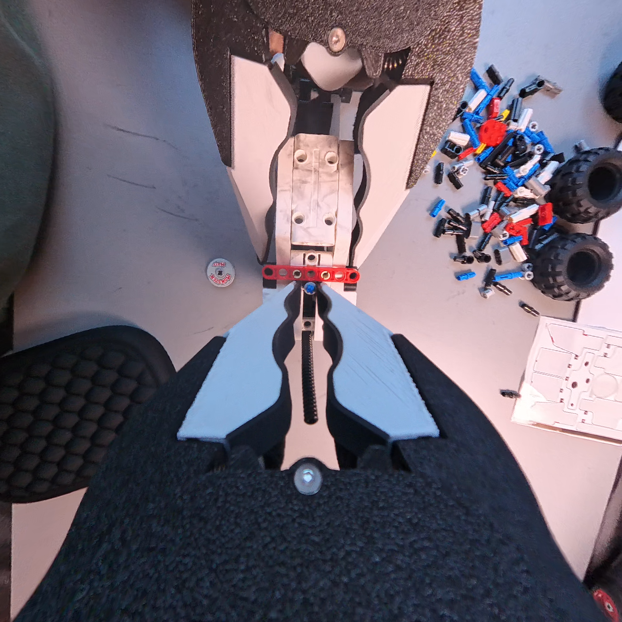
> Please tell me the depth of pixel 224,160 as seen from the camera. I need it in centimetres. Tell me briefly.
Approximately 12.3 centimeters.
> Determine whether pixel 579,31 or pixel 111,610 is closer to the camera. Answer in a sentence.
Pixel 111,610 is closer.
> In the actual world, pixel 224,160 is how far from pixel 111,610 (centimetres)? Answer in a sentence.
That's roughly 14.2 centimeters.
